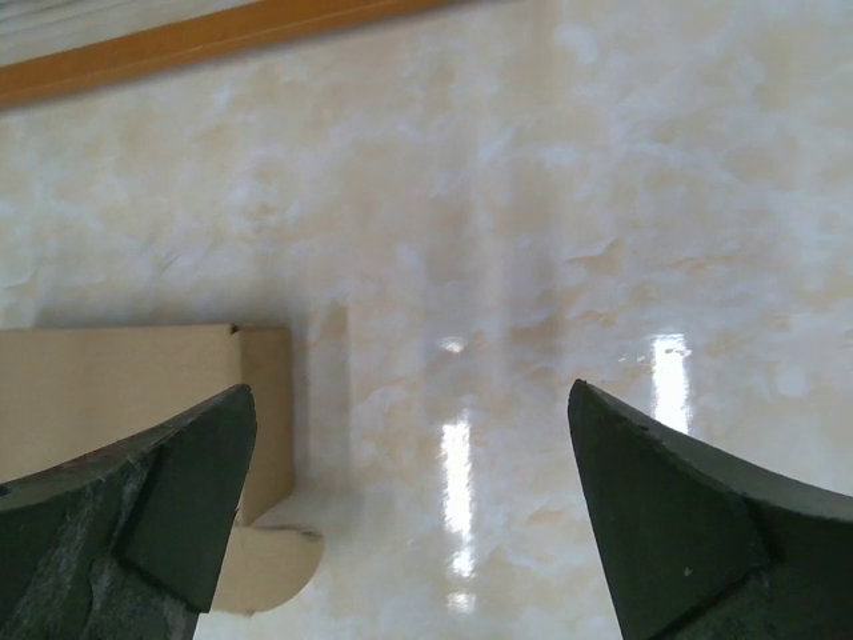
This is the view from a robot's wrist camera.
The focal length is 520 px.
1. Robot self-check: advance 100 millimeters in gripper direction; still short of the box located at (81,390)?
No.
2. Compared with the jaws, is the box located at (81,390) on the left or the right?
Left, I think.
